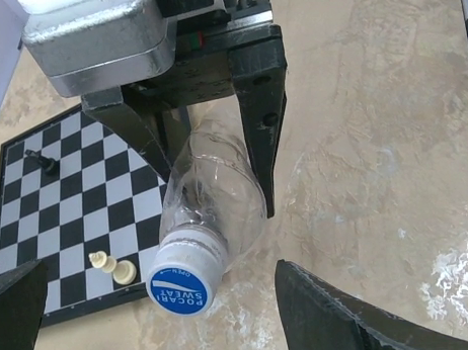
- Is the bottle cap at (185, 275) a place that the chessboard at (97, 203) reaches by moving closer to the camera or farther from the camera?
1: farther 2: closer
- 2
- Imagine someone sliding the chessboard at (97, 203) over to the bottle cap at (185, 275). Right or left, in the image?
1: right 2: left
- 1
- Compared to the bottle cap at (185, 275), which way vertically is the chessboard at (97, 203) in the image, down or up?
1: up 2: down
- 1
